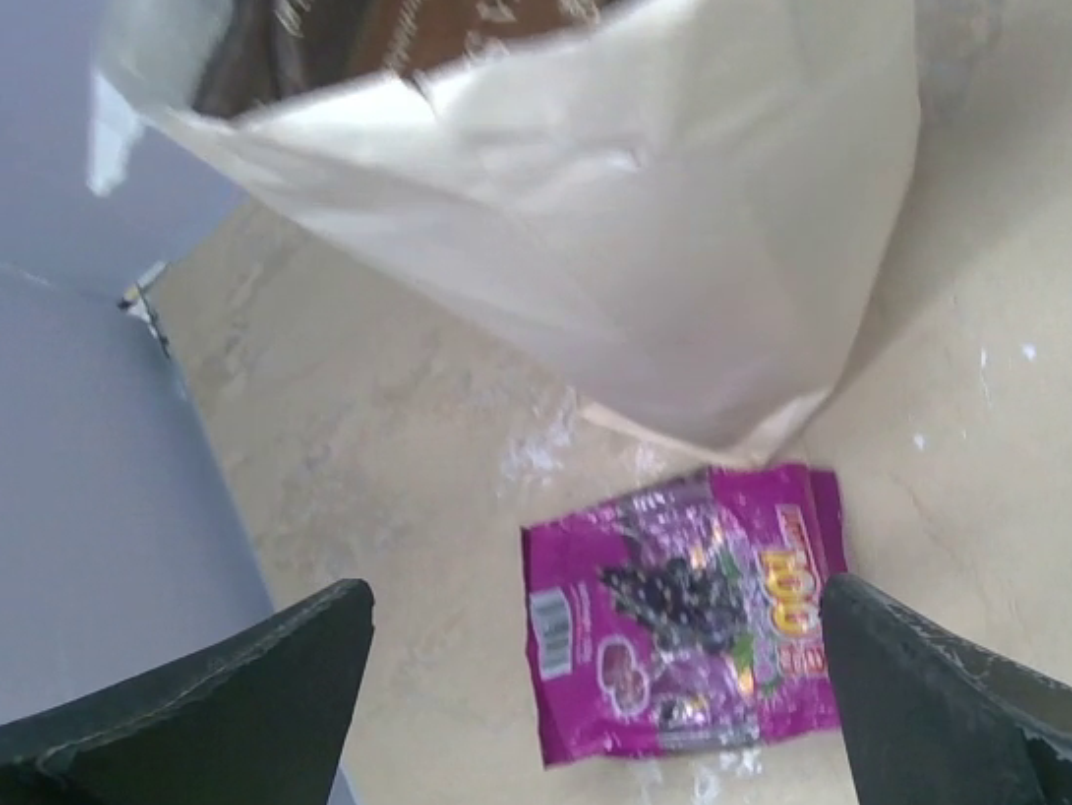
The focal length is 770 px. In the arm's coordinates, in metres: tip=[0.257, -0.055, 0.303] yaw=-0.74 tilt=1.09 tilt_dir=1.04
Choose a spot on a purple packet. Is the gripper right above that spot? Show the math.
Purple packet: at (673, 595)
Where the gripper would land: (796, 617)
Error right in the picture ≈ -0.060 m
Error up in the picture ≈ 0.011 m
Picture right, in the arm's axes = (cos(yaw), sin(yaw)) = (cos(-0.74), sin(-0.74)) = (0.738, -0.674)
Picture up, in the arm's axes = (-sin(yaw), cos(yaw)) = (0.674, 0.738)
Move = error right · picture right + error up · picture up = -0.060 · (0.738, -0.674) + 0.011 · (0.674, 0.738) = (-0.037, 0.049) m
Goal = tip + move = (0.257, -0.055) + (-0.037, 0.049) = (0.220, -0.006) m
Length of the move = √((-0.037)² + 0.049²) = 0.061 m
Lined up (within 0.02 m)? 0.061 ≥ 0.02, so no
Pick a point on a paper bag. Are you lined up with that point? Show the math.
Paper bag: at (652, 191)
Where the gripper would land: (796, 617)
Error right in the picture ≈ -0.004 m
Error up in the picture ≈ 0.113 m
Picture right, in the arm's axes = (cos(yaw), sin(yaw)) = (cos(-0.74), sin(-0.74)) = (0.738, -0.674)
Picture up, in the arm's axes = (-sin(yaw), cos(yaw)) = (0.674, 0.738)
Move = error right · picture right + error up · picture up = -0.004 · (0.738, -0.674) + 0.113 · (0.674, 0.738) = (0.073, 0.086) m
Goal = tip + move = (0.257, -0.055) + (0.073, 0.086) = (0.330, 0.031) m
Length of the move = √(0.073² + 0.086²) = 0.113 m
Lined up (within 0.02 m)? 0.113 ≥ 0.02, so no
